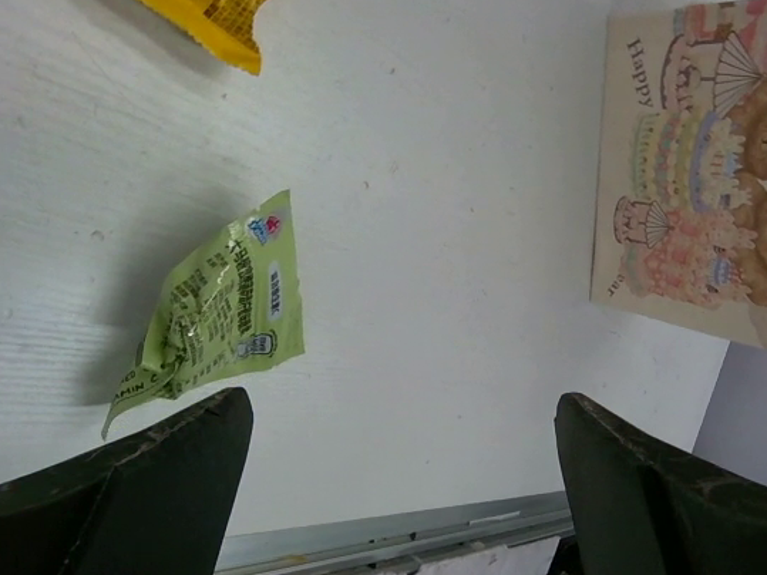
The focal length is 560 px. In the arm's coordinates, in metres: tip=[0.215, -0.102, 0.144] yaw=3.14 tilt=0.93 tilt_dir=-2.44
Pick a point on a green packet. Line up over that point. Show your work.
Green packet: at (226, 319)
Where the gripper would land: (229, 325)
Gap right in the picture ≈ -0.001 m
Gap up in the picture ≈ 0.003 m
Picture right, in the arm's axes = (cos(yaw), sin(yaw)) = (cos(3.14), sin(3.14)) = (-1.000, 0.002)
Picture up, in the arm's axes = (-sin(yaw), cos(yaw)) = (-0.002, -1.000)
Move = gap right · picture right + gap up · picture up = -0.001 · (-1.000, 0.002) + 0.003 · (-0.002, -1.000) = (0.001, -0.003) m
Goal = tip + move = (0.215, -0.102) + (0.001, -0.003) = (0.216, -0.105) m
Distance to move = √(0.001² + (-0.003)²) = 0.003 m
Lined up to begin with (within 0.02 m)? 0.003 < 0.02, so yes
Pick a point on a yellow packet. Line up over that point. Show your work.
Yellow packet: at (218, 20)
Where the gripper would land: (229, 325)
Gap right in the picture ≈ 0.014 m
Gap up in the picture ≈ 0.107 m
Picture right, in the arm's axes = (cos(yaw), sin(yaw)) = (cos(3.14), sin(3.14)) = (-1.000, 0.002)
Picture up, in the arm's axes = (-sin(yaw), cos(yaw)) = (-0.002, -1.000)
Move = gap right · picture right + gap up · picture up = 0.014 · (-1.000, 0.002) + 0.107 · (-0.002, -1.000) = (-0.014, -0.107) m
Goal = tip + move = (0.215, -0.102) + (-0.014, -0.107) = (0.201, -0.209) m
Distance to move = √((-0.014)² + (-0.107)²) = 0.108 m
Lined up to begin with (within 0.02 m)? 0.108 ≥ 0.02, so no
